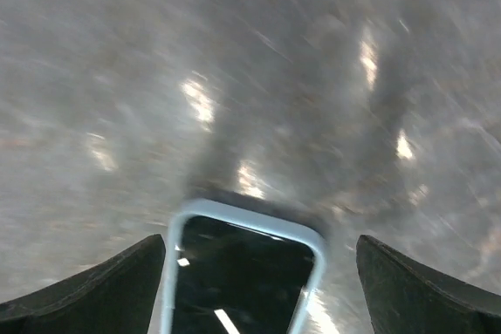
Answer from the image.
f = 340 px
gap fingertips the pale blue case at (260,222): 0.019 m
the phone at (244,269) distance from lens: 0.178 m
TCP lateral offset to the phone: Left: 0.008 m
